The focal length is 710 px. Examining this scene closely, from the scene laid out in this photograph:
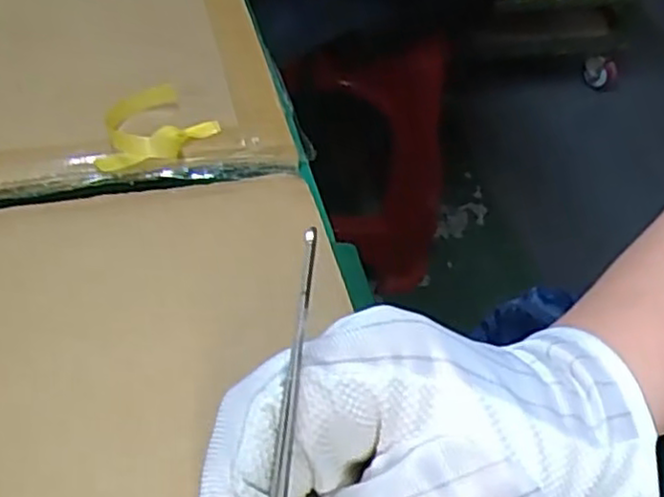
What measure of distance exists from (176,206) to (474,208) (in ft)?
3.331

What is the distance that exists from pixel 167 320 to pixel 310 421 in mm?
111

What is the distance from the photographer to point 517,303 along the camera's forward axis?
418 millimetres

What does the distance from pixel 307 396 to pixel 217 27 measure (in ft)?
0.870

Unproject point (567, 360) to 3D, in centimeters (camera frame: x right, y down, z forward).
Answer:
(7.0, 3.4, 21.1)

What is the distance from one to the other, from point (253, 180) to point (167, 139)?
41mm

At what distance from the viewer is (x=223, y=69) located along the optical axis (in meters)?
0.344

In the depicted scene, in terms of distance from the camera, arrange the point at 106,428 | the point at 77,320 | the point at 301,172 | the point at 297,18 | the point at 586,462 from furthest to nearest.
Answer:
the point at 297,18 → the point at 301,172 → the point at 77,320 → the point at 106,428 → the point at 586,462

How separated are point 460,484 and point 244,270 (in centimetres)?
13.6

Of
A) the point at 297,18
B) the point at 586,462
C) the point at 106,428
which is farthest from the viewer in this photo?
the point at 297,18

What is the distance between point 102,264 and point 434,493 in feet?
0.523

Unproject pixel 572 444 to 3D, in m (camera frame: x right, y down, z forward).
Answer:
(0.062, 0.051, 0.182)

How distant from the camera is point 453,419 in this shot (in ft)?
0.553

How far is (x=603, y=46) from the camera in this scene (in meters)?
1.463

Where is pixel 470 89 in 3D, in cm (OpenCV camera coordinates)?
(25.9, -29.9, 132.7)

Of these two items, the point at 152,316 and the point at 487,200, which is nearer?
the point at 152,316

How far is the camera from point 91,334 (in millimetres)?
247

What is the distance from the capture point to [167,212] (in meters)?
0.287

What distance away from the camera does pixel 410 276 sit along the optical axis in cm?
111.3

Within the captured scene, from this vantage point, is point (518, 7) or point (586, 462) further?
point (518, 7)

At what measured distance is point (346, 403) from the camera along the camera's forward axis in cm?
16.1

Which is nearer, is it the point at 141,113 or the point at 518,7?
the point at 141,113

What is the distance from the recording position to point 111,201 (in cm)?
29.0
